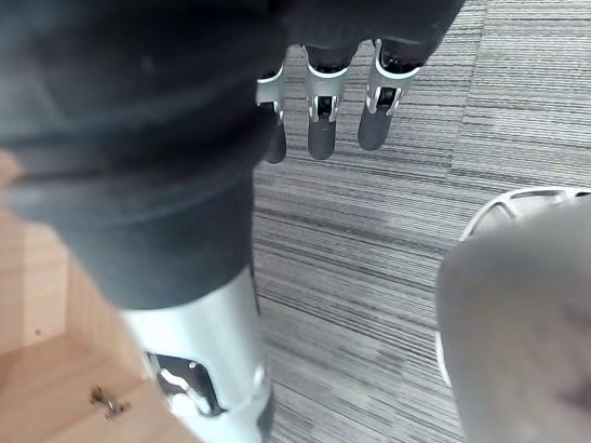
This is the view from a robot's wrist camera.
Point column 573, row 365 is at a depth of 96 millimeters.
Point column 330, row 99 is at a depth of 161 millimeters.
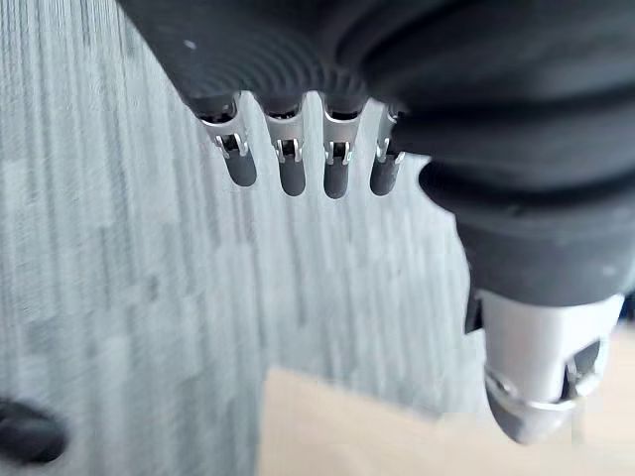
Point column 82, row 310 is at a depth of 502 millimeters.
Point column 98, row 151 is at a depth of 541 millimeters.
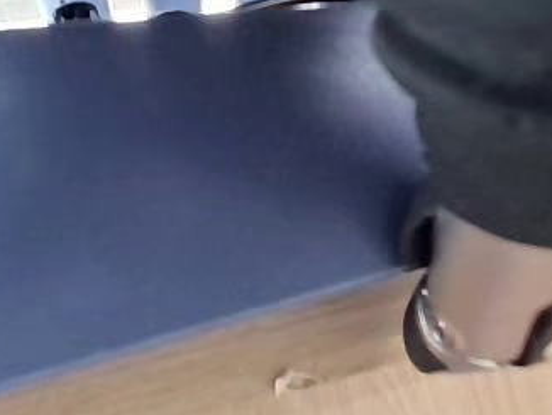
Point column 325, row 114 is at a depth of 100 millimeters.
Point column 22, row 232 is at a depth of 81 millimeters.
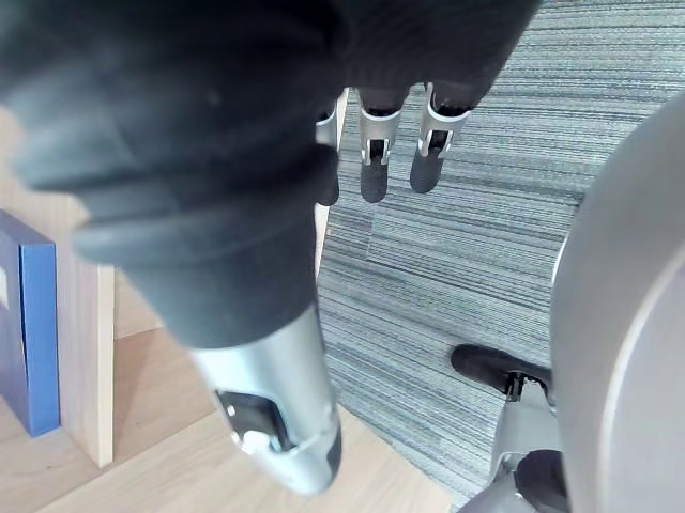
Point column 186, row 362 is at a depth of 734 millimeters.
Point column 593, row 485 is at a depth of 91 millimeters.
